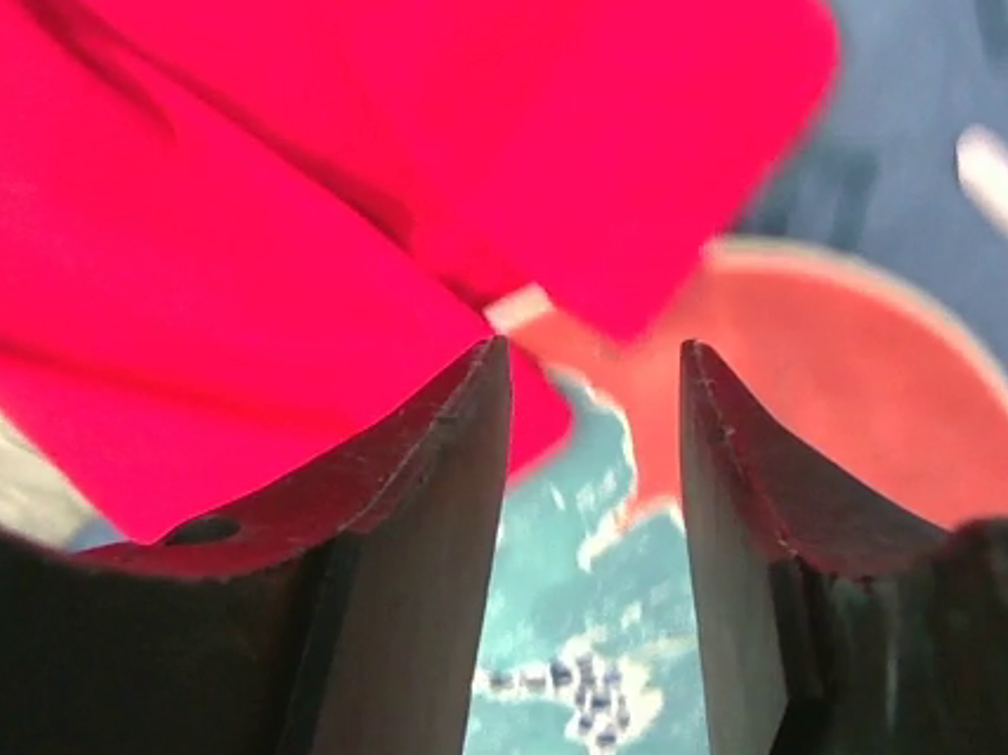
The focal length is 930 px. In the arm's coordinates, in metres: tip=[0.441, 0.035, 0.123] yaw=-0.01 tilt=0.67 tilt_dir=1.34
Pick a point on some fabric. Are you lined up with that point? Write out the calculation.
Fabric: pixel (298, 29)
Going straight down, the gripper lands at: (549, 260)
Gap right in the image: about -0.059 m
Gap up in the image: about 0.054 m
Image right, in the arm's axes = (cos(yaw), sin(yaw)) = (cos(-0.01), sin(-0.01)) = (1.000, -0.010)
Image up, in the arm's axes = (-sin(yaw), cos(yaw)) = (0.010, 1.000)
Move = gap right * image right + gap up * image up = -0.059 * (1.000, -0.010) + 0.054 * (0.010, 1.000) = (-0.058, 0.055) m
New position = tip + move = (0.441, 0.035) + (-0.058, 0.055) = (0.383, 0.090) m
Length of the move = sqrt((-0.058)^2 + 0.055^2) = 0.080 m
Lined up (within 0.02 m)? 0.080 >= 0.02, so no
